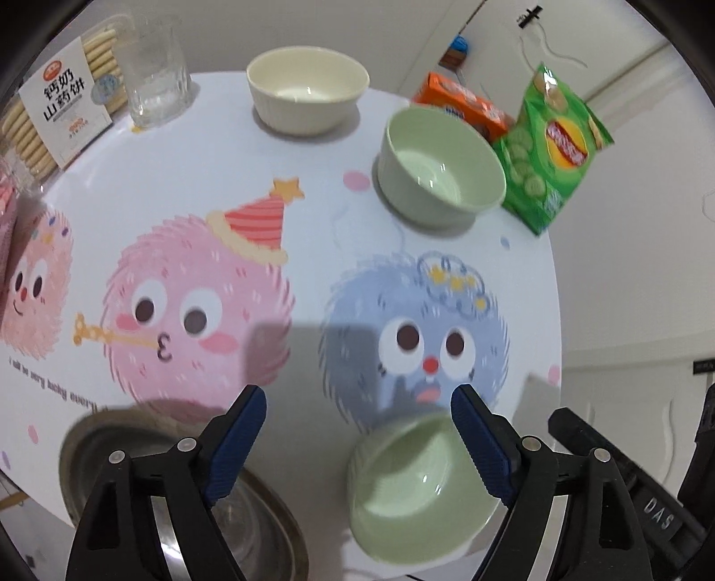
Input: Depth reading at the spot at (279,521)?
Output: 117 millimetres
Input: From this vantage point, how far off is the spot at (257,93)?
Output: 161 millimetres
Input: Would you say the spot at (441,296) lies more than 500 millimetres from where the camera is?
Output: no
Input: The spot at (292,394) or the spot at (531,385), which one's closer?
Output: the spot at (292,394)
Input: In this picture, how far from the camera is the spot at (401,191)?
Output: 196 millimetres
